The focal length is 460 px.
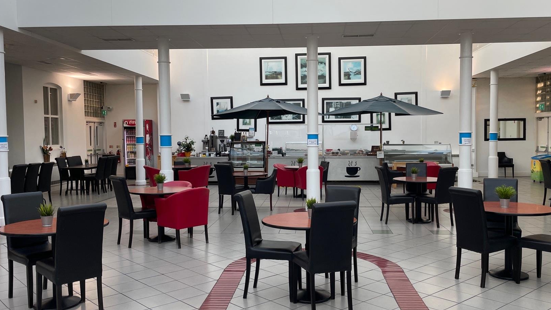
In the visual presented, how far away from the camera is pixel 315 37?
8.39 metres

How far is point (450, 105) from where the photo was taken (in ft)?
45.1

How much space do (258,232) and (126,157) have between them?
11531 millimetres

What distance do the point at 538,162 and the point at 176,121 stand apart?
35.6ft

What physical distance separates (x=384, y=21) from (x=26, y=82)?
30.0ft

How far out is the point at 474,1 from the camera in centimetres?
714

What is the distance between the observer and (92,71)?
40.9ft

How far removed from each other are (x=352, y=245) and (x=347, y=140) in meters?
10.3

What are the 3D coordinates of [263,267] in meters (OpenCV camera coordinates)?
(-0.13, 1.25, 5.14)

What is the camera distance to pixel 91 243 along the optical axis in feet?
12.2

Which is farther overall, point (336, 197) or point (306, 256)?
point (336, 197)

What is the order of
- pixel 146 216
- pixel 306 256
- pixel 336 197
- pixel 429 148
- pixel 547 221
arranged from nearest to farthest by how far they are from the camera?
pixel 306 256
pixel 336 197
pixel 146 216
pixel 547 221
pixel 429 148

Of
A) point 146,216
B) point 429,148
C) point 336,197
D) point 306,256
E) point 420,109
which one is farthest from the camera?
point 429,148

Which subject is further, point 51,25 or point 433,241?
point 51,25

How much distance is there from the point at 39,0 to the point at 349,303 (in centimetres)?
699

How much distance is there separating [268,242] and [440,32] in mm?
5650

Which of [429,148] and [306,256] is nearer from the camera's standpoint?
[306,256]

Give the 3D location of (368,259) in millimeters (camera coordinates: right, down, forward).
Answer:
(1093, 1227, 5366)

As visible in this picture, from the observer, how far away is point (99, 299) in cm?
377

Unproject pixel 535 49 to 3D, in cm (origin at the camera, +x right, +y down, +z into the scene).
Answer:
(548, -221, 959)

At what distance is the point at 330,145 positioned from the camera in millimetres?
14072

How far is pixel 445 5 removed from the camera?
23.7 feet

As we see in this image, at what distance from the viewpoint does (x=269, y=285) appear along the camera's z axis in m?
4.50
